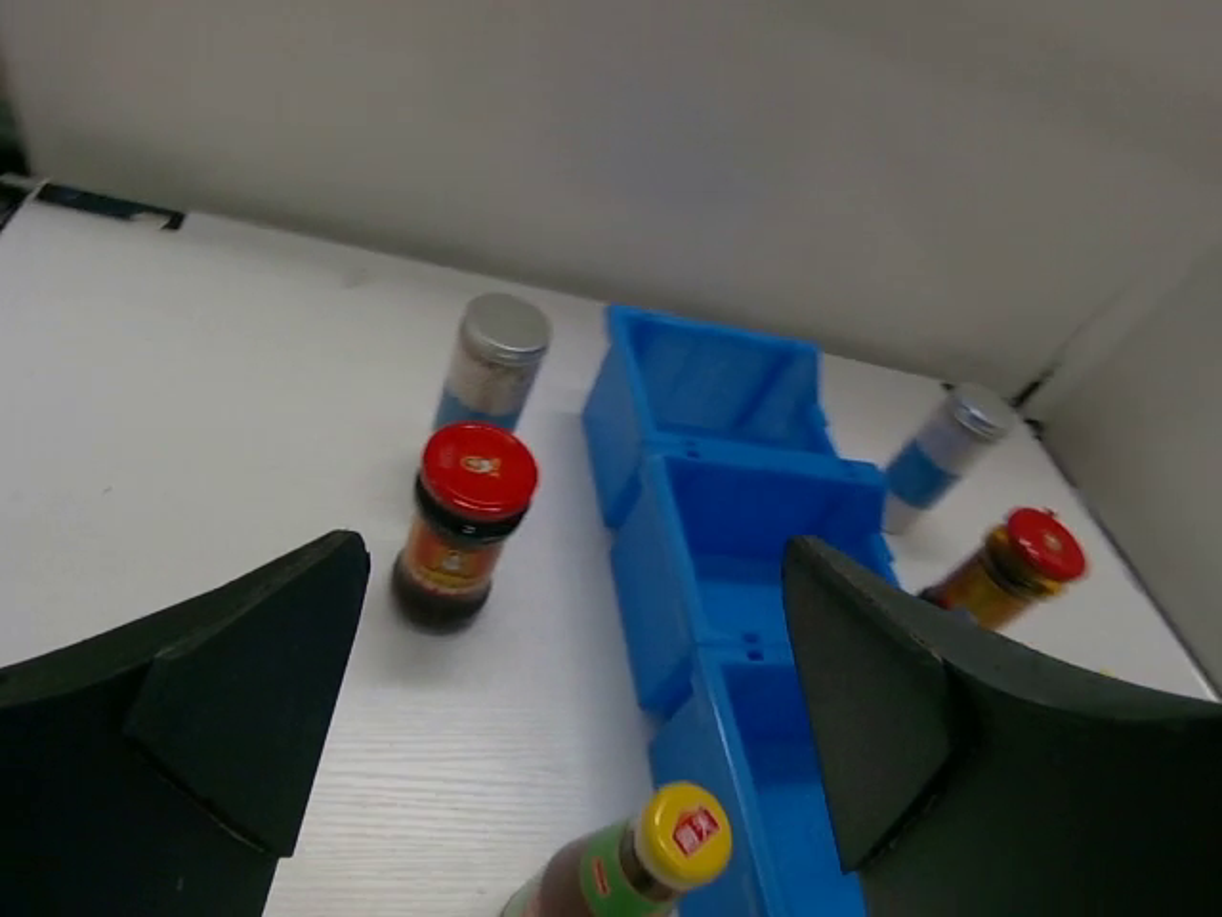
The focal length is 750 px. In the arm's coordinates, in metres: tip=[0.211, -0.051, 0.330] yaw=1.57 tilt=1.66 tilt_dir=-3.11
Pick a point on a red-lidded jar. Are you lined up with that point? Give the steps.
Red-lidded jar: pixel (478, 478)
Going straight down, the gripper lands: below the picture
Gap right in the picture ≈ 0.006 m
Gap up in the picture ≈ 0.189 m
Picture right, in the arm's axes = (cos(yaw), sin(yaw)) = (cos(1.57), sin(1.57)) = (0.001, 1.000)
Picture up, in the arm's axes = (-sin(yaw), cos(yaw)) = (-1.000, 0.001)
Move = gap right × picture right + gap up × picture up = 0.006 × (0.001, 1.000) + 0.189 × (-1.000, 0.001) = (-0.189, 0.006) m
Target = tip + move = (0.211, -0.051) + (-0.189, 0.006) = (0.022, -0.045) m
Length of the move = √((-0.189)² + 0.006²) = 0.189 m
Lined up (within 0.02 m)? 0.189 ≥ 0.02, so no
